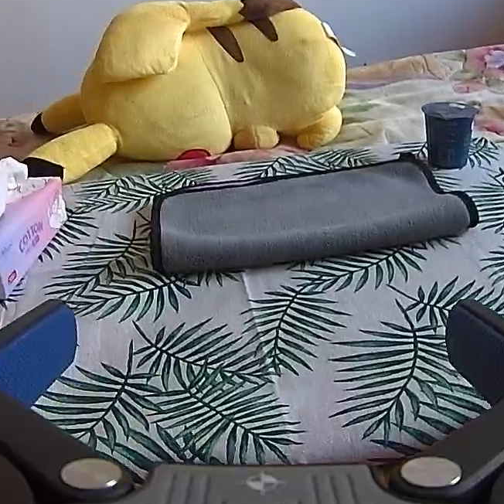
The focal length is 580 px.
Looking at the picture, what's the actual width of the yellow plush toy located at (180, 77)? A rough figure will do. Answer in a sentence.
My estimate is 8 inches.
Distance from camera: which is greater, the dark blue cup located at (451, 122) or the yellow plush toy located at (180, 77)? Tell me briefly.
Farther: the yellow plush toy
